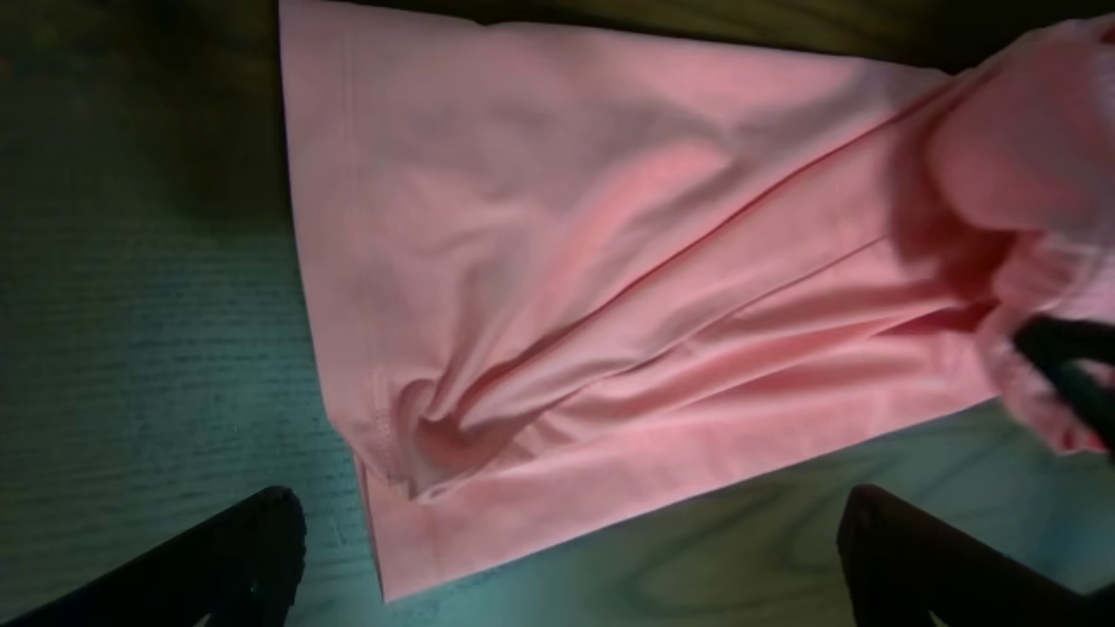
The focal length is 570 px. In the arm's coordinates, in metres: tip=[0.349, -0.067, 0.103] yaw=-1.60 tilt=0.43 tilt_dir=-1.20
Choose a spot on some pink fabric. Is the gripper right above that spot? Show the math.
Pink fabric: pixel (668, 262)
Where the gripper would land: (442, 341)
Error right in the picture ≈ 0.081 m
Error up in the picture ≈ 0.019 m
Picture right, in the arm's axes = (cos(yaw), sin(yaw)) = (cos(-1.60), sin(-1.60)) = (-0.029, -1.000)
Picture up, in the arm's axes = (-sin(yaw), cos(yaw)) = (1.000, -0.029)
Move = error right · picture right + error up · picture up = 0.081 · (-0.029, -1.000) + 0.019 · (1.000, -0.029) = (0.017, -0.082) m
Goal = tip + move = (0.349, -0.067) + (0.017, -0.082) = (0.366, -0.149) m
Distance to move = √(0.017² + (-0.082)²) = 0.084 m
Lined up (within 0.02 m)? 0.084 ≥ 0.02, so no
